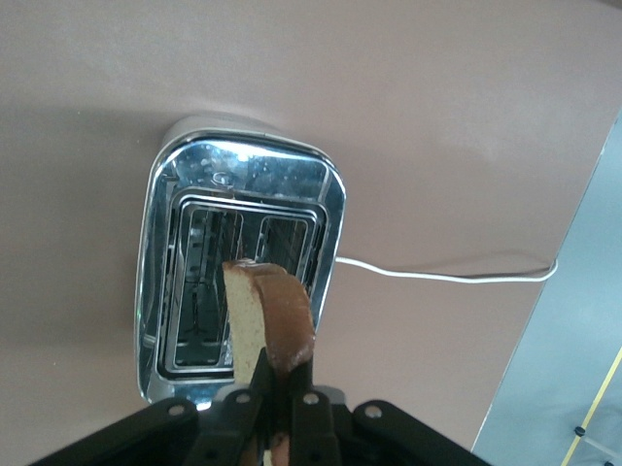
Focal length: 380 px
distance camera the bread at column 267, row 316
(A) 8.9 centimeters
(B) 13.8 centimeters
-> B
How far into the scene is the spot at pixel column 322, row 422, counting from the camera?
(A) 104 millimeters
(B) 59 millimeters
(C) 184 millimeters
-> A
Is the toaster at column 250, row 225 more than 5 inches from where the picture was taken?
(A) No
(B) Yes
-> B
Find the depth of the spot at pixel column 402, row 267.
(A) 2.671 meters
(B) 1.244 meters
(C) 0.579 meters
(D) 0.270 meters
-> C
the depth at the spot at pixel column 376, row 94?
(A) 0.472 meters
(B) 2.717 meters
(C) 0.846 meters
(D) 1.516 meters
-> A
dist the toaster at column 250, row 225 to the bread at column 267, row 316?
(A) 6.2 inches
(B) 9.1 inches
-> A
